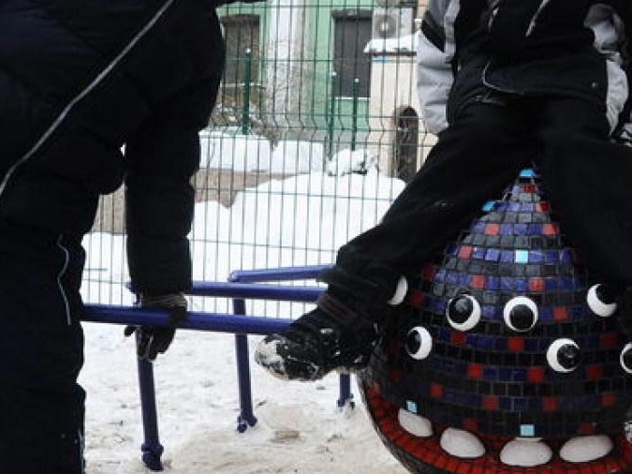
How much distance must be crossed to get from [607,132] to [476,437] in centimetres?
80

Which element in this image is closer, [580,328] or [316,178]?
[580,328]

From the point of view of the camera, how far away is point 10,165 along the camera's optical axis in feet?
9.21

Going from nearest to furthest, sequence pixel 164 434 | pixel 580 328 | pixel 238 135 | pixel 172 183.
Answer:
pixel 580 328, pixel 172 183, pixel 164 434, pixel 238 135

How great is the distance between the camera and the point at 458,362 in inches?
96.1

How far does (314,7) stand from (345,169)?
3.95 ft

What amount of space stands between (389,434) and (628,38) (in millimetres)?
1177

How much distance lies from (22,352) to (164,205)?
61 centimetres

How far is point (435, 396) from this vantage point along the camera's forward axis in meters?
2.48

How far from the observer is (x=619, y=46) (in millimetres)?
2693

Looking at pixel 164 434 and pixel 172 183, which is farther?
pixel 164 434

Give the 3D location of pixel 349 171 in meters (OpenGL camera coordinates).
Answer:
(0.23, 0.44, -7.13)

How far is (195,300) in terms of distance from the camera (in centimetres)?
742

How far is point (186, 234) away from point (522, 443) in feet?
4.38

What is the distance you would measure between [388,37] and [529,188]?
4.94m

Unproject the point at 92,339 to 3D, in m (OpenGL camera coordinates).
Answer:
(-1.29, -0.59, -6.04)

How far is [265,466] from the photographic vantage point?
160 inches

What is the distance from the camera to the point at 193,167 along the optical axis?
3.24 meters

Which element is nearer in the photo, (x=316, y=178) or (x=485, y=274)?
(x=485, y=274)

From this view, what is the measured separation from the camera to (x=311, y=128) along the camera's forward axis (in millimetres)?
6861

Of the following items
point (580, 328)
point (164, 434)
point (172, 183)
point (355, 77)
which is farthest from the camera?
point (355, 77)

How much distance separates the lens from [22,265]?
2.94 meters

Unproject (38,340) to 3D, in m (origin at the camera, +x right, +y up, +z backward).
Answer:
(-0.78, -0.29, -2.94)
